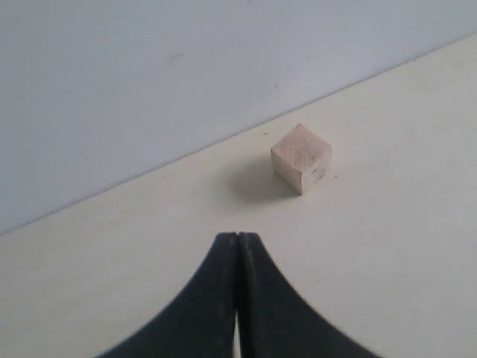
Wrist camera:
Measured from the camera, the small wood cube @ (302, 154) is 0.32m away.
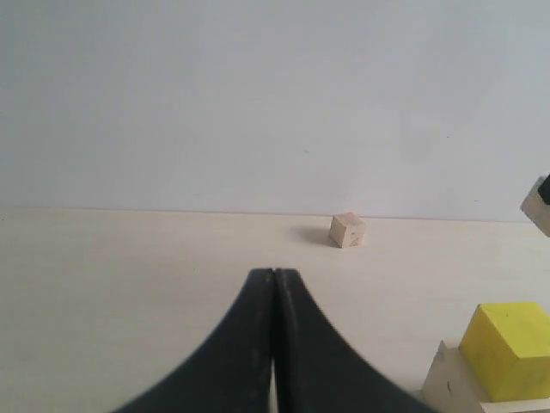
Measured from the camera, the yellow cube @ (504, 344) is 0.35m away.
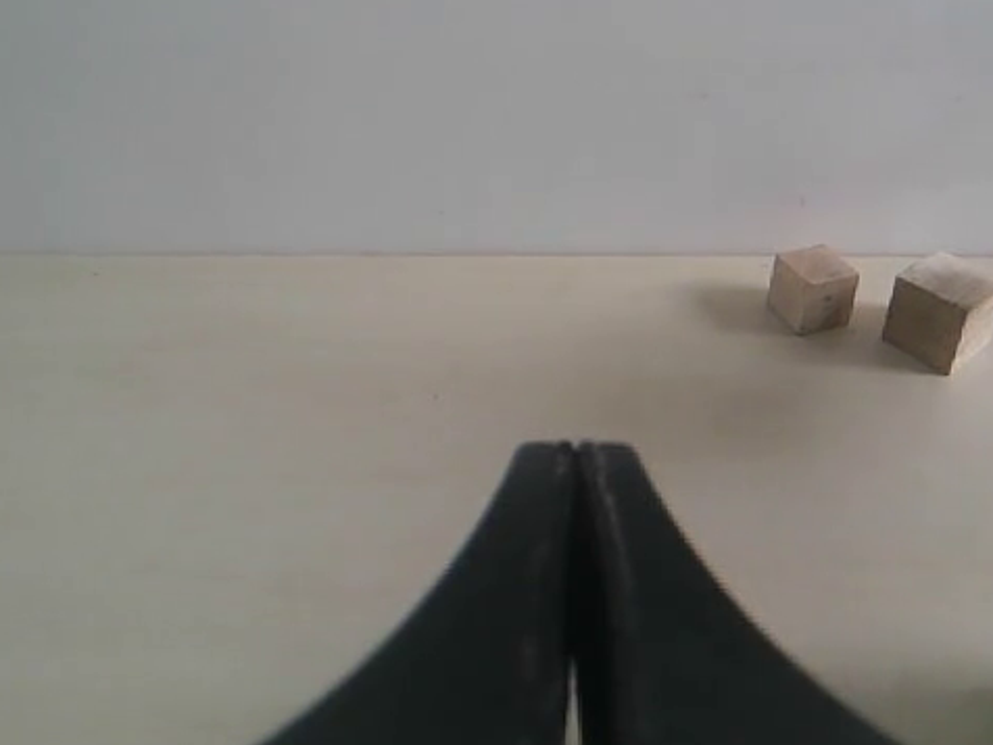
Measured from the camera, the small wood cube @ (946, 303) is 0.62m away.
